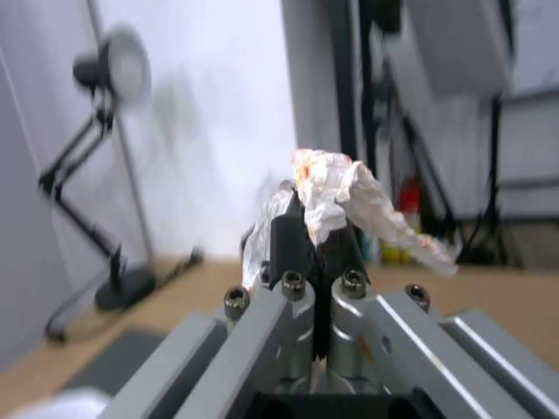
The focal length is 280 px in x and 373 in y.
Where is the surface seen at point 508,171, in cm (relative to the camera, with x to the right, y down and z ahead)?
(200.6, -24.0, 245.2)

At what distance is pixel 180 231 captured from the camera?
854 millimetres

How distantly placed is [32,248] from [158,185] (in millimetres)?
484

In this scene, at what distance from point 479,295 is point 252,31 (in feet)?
1.921

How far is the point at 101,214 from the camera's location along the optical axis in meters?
0.891

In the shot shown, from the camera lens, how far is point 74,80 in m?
0.579

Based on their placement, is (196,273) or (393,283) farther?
(196,273)

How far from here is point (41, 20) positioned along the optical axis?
80.0 centimetres

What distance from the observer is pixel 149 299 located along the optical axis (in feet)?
2.262

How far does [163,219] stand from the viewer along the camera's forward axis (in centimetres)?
87.0

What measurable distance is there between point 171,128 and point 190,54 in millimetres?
162

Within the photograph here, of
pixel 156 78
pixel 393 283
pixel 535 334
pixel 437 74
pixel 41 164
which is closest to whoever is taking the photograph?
pixel 535 334

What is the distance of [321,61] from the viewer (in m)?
0.766

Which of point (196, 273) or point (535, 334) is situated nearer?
point (535, 334)

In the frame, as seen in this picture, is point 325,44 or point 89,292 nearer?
point 325,44

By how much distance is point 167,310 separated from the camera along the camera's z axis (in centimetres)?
63.6

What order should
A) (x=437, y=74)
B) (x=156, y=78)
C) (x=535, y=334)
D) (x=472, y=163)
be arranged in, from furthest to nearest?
1. (x=472, y=163)
2. (x=437, y=74)
3. (x=156, y=78)
4. (x=535, y=334)

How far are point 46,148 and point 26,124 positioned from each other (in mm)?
90

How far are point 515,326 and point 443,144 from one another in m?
2.500

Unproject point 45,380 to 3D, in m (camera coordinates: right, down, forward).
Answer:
(-0.421, 0.233, 0.505)

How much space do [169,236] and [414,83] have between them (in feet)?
8.007

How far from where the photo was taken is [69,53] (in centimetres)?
80.0

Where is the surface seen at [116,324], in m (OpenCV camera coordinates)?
(-0.362, 0.194, 0.625)
